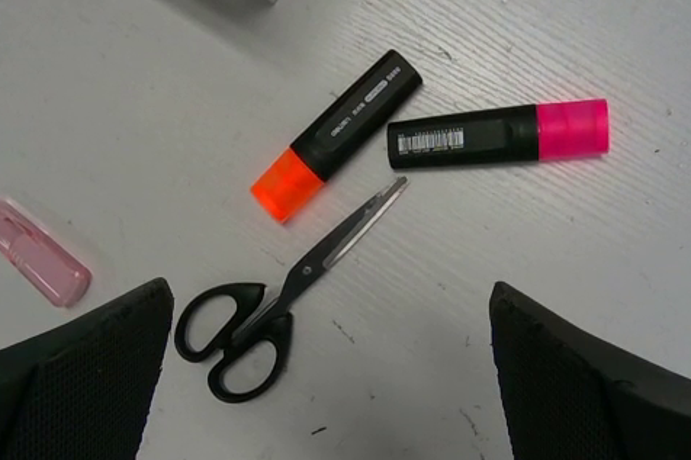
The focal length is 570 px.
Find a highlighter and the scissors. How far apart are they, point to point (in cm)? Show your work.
Highlighter: at (373, 97), depth: about 28.7 cm
Scissors: at (260, 321), depth: about 31.0 cm
Offset in the image plane: about 13.1 cm
Depth offset = 31.0 - 28.7 = 2.3 cm
Distance = sqrt(offset in the image plane^2 + depth offset^2) = sqrt(13.1^2 + 2.3^2) = 13.3 cm
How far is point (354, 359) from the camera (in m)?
0.305
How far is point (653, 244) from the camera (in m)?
0.273
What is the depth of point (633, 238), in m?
0.275
